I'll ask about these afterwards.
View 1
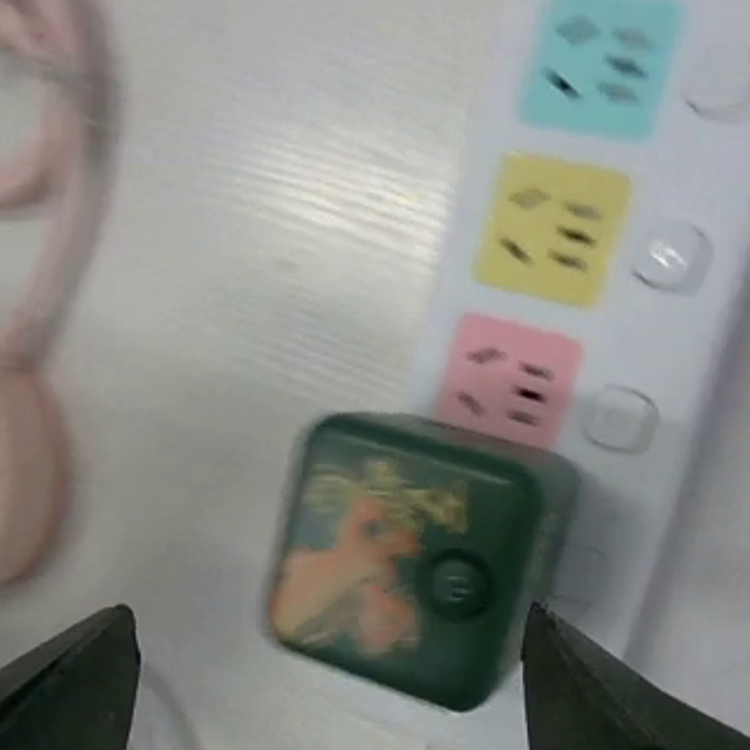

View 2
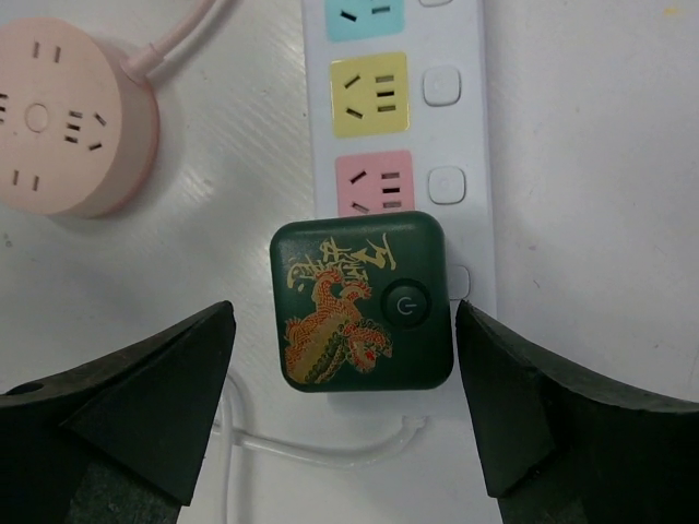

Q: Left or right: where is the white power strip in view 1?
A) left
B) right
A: B) right
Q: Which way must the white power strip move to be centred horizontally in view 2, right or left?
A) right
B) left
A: B) left
